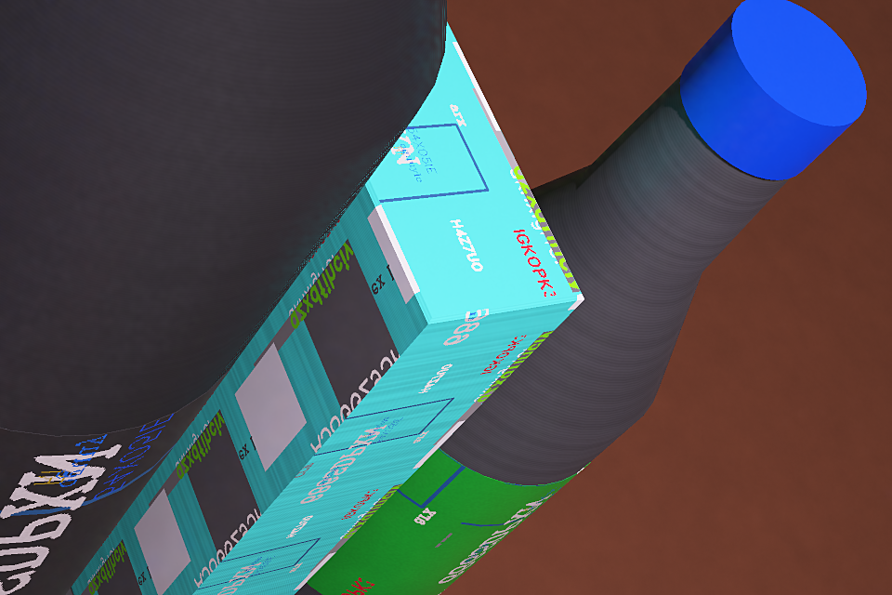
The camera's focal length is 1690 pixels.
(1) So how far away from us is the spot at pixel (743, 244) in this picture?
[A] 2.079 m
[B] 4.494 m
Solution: [A]
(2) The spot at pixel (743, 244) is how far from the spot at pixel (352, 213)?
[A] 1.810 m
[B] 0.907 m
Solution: [A]
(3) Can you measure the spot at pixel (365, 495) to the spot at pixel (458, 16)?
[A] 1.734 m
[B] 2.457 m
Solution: [A]
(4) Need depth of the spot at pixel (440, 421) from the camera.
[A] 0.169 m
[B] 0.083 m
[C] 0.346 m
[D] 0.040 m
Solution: [C]
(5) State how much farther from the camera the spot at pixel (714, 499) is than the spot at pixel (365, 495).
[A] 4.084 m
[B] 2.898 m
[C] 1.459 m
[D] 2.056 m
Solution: [C]
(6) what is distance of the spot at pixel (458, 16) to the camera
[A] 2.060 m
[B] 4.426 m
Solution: [A]
